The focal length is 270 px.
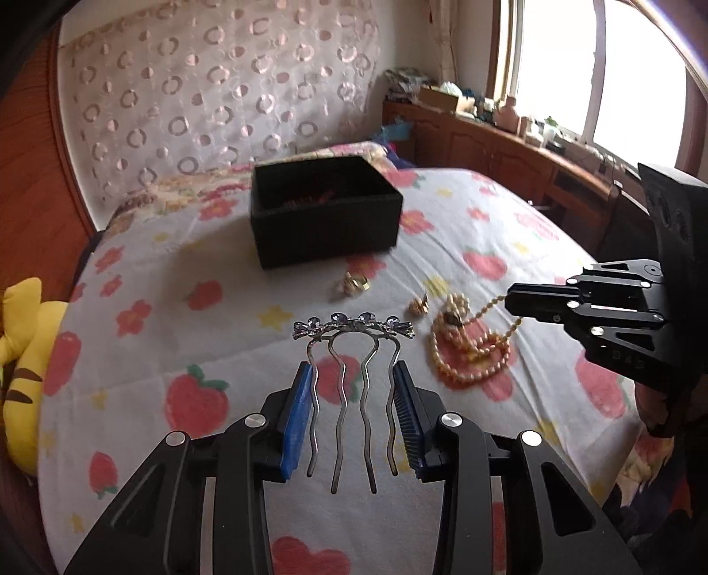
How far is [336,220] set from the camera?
21.4cm

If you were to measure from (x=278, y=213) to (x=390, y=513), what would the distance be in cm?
21.0

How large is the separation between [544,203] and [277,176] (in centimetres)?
132.6

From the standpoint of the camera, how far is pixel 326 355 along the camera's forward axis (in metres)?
0.176

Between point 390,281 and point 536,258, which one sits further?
point 536,258

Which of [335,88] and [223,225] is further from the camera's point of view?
[335,88]

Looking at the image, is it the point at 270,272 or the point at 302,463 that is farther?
the point at 270,272

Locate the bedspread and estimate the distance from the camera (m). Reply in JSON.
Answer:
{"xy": [509, 230], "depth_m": 0.303}

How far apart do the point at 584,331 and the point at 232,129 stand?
2.113 meters

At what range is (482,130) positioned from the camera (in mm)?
1194

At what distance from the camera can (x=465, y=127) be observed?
128.6 cm

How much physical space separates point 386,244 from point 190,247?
21.2 centimetres

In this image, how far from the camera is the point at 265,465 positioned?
0.203 feet

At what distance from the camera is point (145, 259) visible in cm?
24.5

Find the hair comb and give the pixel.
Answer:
(355, 323)

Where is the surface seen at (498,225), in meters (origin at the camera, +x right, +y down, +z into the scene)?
(0.187, -0.098, 0.308)

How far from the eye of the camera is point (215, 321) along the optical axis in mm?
191

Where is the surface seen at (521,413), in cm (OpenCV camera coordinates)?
(11.2, 7.5, 14.5)

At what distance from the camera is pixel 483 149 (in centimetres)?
124.8
